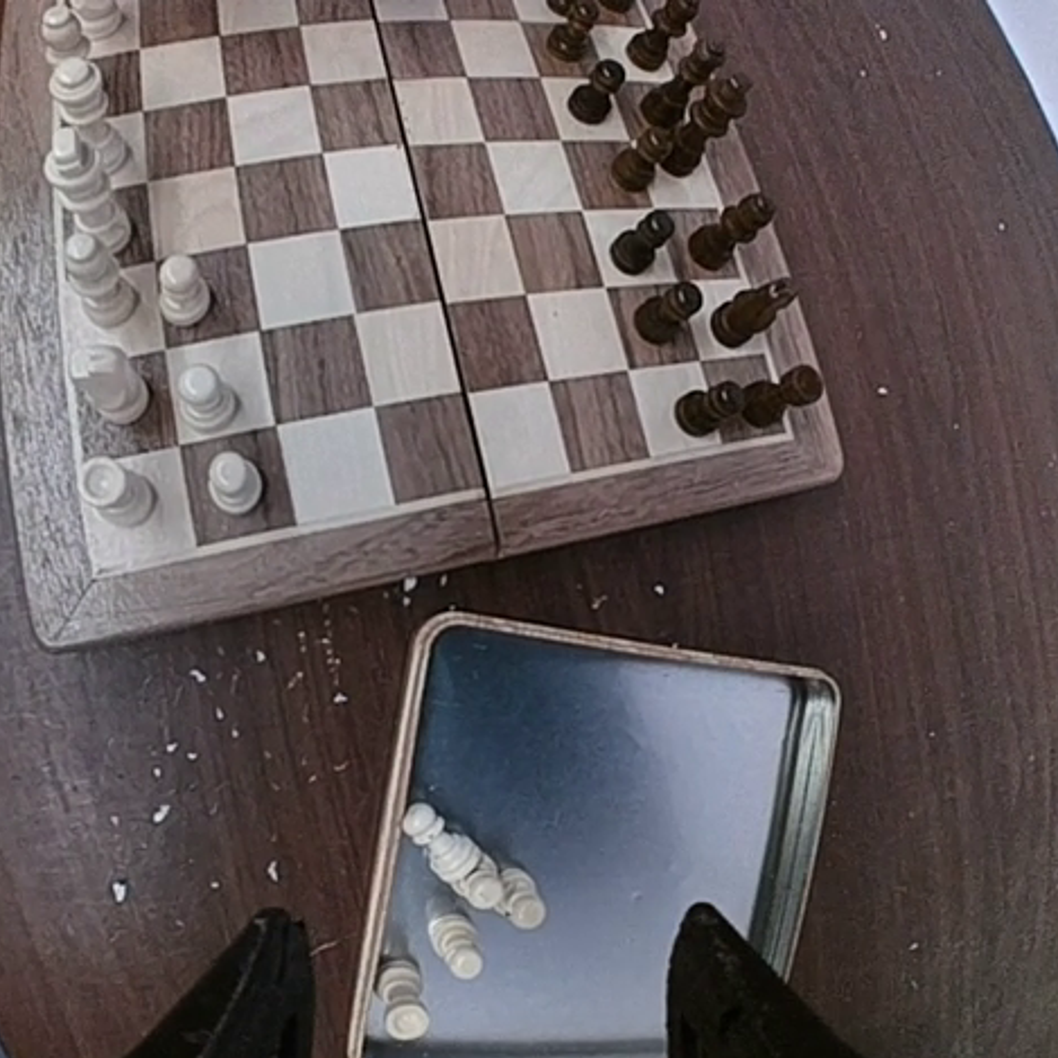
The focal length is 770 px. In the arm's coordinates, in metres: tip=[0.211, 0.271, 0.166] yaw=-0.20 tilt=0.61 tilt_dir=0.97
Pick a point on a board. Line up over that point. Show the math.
Board: pixel (382, 186)
Spot straight below the gripper: (363, 771)
Gap right in the picture ≈ 0.000 m
Gap up in the picture ≈ 0.191 m
Picture right, in the arm's axes = (cos(yaw), sin(yaw)) = (cos(-0.20), sin(-0.20)) = (0.980, -0.199)
Picture up, in the arm's axes = (-sin(yaw), cos(yaw)) = (0.199, 0.980)
Move = gap right * picture right + gap up * picture up = 0.000 * (0.980, -0.199) + 0.191 * (0.199, 0.980) = (0.038, 0.187) m
Target = tip + move = (0.211, 0.271) + (0.038, 0.187) = (0.249, 0.458) m
Length of the move = sqrt(0.038^2 + 0.187^2) = 0.191 m
Lined up to begin with (within 0.02 m)? 0.191 >= 0.02, so no
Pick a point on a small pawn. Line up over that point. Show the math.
Small pawn: pixel (181, 283)
Spot straight below the gripper: (363, 771)
Gap right in the picture ≈ -0.058 m
Gap up in the picture ≈ 0.139 m
Picture right, in the arm's axes = (cos(yaw), sin(yaw)) = (cos(-0.20), sin(-0.20)) = (0.980, -0.199)
Picture up, in the arm's axes = (-sin(yaw), cos(yaw)) = (0.199, 0.980)
Move = gap right * picture right + gap up * picture up = -0.058 * (0.980, -0.199) + 0.139 * (0.199, 0.980) = (-0.029, 0.148) m
Target = tip + move = (0.211, 0.271) + (-0.029, 0.148) = (0.182, 0.419) m
Length of the move = sqrt((-0.029)^2 + 0.148^2) = 0.151 m
Lined up to begin with (within 0.02 m)? 0.151 >= 0.02, so no
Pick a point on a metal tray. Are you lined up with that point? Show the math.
Metal tray: pixel (648, 777)
Spot straight below the gripper: (363, 771)
Gap right in the picture ≈ 0.103 m
Gap up in the picture ≈ -0.008 m
Picture right, in the arm's axes = (cos(yaw), sin(yaw)) = (cos(-0.20), sin(-0.20)) = (0.980, -0.199)
Picture up, in the arm's axes = (-sin(yaw), cos(yaw)) = (0.199, 0.980)
Move = gap right * picture right + gap up * picture up = 0.103 * (0.980, -0.199) + (-0.008) * (0.199, 0.980) = (0.099, -0.028) m
Target = tip + move = (0.211, 0.271) + (0.099, -0.028) = (0.310, 0.243) m
Length of the move = sqrt(0.099^2 + (-0.028)^2) = 0.103 m
Lined up (within 0.02 m)? 0.103 >= 0.02, so no
